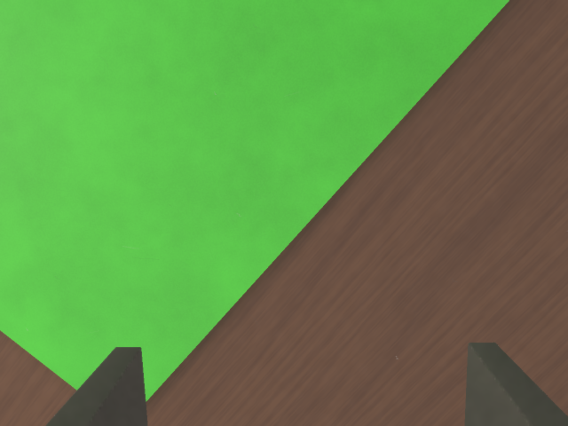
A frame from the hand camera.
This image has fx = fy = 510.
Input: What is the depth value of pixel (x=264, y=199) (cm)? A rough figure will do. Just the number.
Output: 27
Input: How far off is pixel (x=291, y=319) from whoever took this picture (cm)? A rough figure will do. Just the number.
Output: 28
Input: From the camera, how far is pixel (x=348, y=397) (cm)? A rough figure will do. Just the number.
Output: 29
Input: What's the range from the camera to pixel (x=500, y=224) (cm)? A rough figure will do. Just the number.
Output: 26
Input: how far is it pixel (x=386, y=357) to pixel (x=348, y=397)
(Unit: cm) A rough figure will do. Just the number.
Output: 3
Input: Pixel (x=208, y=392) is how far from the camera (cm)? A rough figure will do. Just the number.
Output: 30
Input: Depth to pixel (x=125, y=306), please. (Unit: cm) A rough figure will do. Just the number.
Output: 29
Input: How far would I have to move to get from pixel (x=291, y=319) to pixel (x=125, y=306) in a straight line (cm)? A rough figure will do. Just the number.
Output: 9
